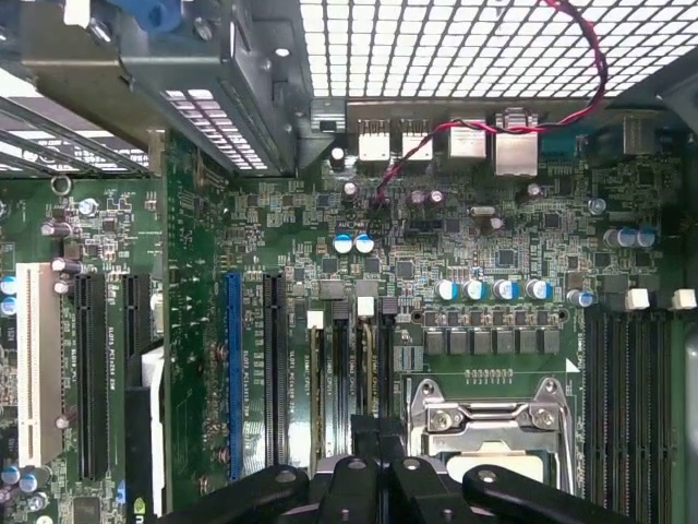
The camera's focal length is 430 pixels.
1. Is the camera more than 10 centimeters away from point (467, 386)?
Yes.
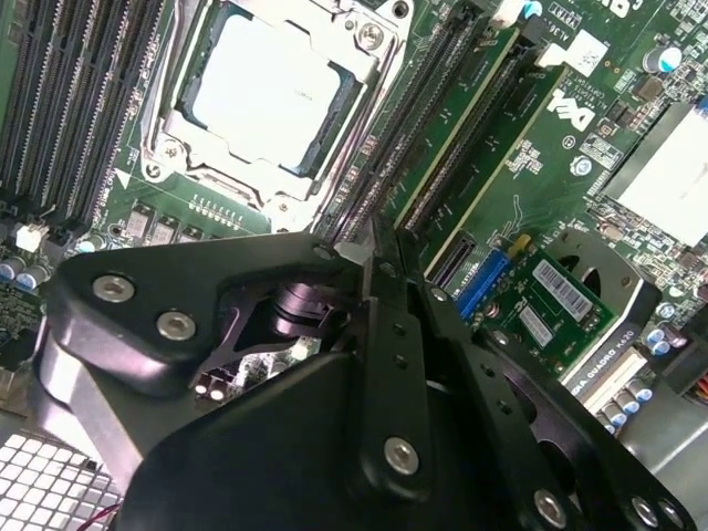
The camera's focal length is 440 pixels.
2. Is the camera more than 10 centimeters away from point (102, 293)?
No.
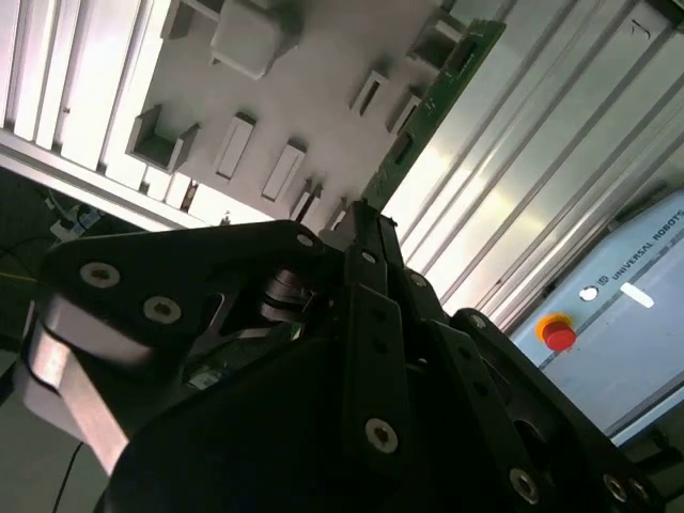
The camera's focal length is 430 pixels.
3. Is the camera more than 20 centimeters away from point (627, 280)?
Yes.
